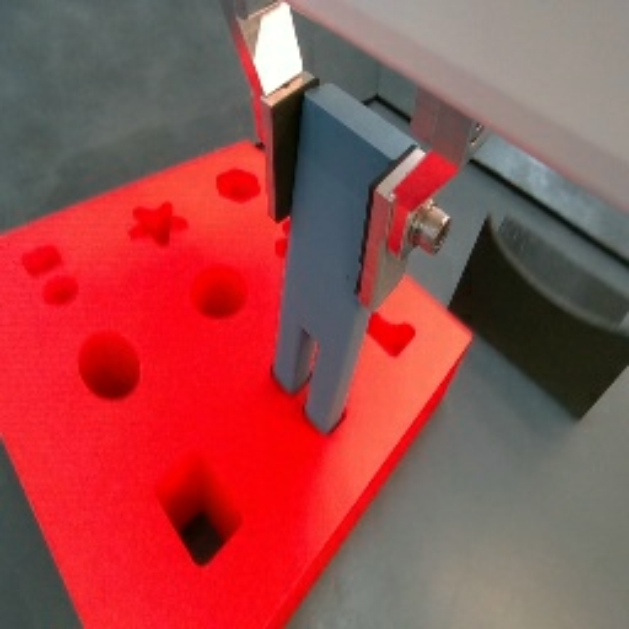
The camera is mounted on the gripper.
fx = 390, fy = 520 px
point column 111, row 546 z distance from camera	149mm.
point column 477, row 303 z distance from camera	320mm.
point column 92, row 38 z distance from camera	327mm.
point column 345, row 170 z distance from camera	128mm.
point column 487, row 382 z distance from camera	302mm.
